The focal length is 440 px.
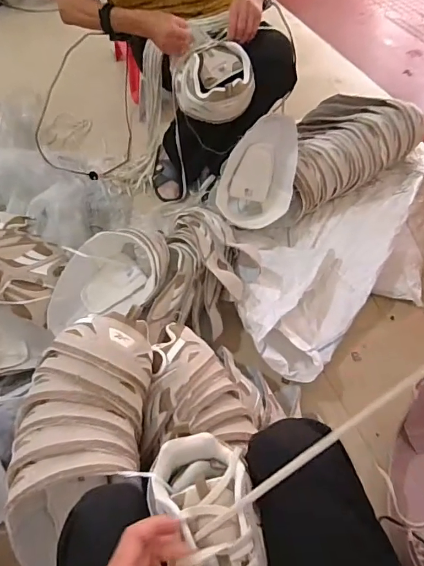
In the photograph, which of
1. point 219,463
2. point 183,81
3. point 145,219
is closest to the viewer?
point 219,463

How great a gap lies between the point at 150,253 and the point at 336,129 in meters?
0.553

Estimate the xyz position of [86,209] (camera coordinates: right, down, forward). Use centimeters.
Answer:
(-34.3, -20.0, 116.8)

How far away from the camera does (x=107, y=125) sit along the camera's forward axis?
1476 millimetres

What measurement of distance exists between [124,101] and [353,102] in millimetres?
826

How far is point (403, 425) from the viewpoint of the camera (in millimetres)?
867

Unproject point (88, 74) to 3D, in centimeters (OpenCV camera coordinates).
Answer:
(-47.1, -79.5, 161.9)

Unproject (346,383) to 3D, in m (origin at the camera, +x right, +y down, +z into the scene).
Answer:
(0.287, 0.215, 0.953)

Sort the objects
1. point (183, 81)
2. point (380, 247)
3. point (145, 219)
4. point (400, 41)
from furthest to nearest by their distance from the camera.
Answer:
point (400, 41) → point (145, 219) → point (380, 247) → point (183, 81)

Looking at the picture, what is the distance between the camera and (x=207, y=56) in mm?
929

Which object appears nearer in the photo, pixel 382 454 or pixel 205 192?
pixel 382 454

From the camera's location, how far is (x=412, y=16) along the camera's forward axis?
1981 millimetres

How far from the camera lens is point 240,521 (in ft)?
1.374

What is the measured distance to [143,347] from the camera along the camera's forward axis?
2.042 feet

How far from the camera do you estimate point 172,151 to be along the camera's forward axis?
4.005 ft

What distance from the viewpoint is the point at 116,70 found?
163.5cm

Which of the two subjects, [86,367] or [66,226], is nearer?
[86,367]

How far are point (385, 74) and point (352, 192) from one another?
0.977m

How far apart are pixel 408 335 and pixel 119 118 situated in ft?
3.775

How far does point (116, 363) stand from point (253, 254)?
46.2 centimetres

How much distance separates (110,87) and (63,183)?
2.042ft

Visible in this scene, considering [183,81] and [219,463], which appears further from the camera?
[183,81]

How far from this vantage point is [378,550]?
45.3 cm
